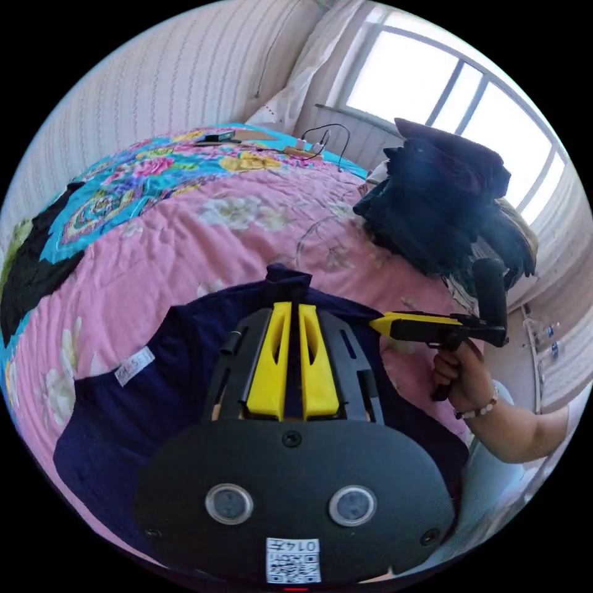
Prompt: The surface at 414,390 to the surface at 357,201, how far? Answer in centimeters.
Response: roughly 48.6 centimeters

Prompt: The surface at 360,367 to the surface at 264,155, how far? Answer in centimeters.
Response: roughly 74.5 centimeters

Prompt: The surface at 285,216 to the surface at 421,371, how far? Answer in centimeters.
Response: roughly 34.5 centimeters

Prompt: Need to know the nearer one: the surface at 360,367 or the surface at 421,371.
Response: Should be the surface at 360,367.

